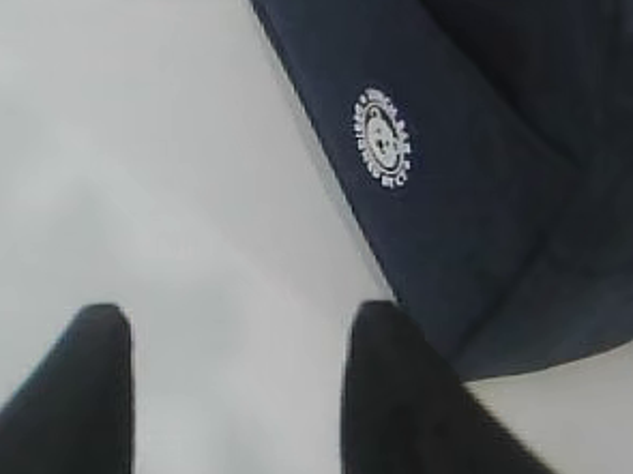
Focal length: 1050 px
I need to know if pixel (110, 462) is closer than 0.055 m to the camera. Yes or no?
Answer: No
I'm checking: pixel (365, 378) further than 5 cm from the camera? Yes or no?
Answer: Yes
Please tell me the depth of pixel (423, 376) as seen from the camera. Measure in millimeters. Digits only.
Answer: 102
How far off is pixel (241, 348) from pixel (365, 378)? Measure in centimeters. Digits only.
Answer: 27.5
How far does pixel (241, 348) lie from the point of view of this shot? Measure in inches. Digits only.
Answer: 14.9
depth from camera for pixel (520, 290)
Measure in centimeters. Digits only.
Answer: 32.9
